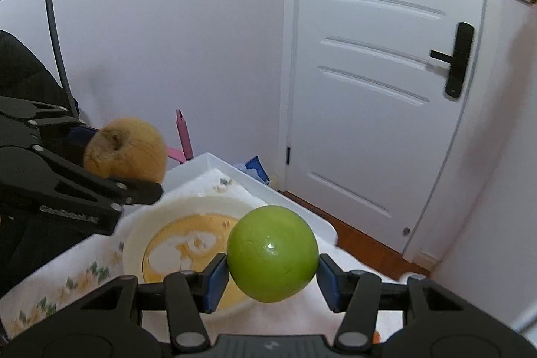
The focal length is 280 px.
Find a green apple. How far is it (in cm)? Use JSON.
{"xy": [272, 253], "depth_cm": 11.9}
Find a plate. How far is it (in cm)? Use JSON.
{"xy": [134, 240], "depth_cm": 33.1}
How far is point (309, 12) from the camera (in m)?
0.985
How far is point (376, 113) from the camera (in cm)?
103.3
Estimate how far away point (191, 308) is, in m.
0.072
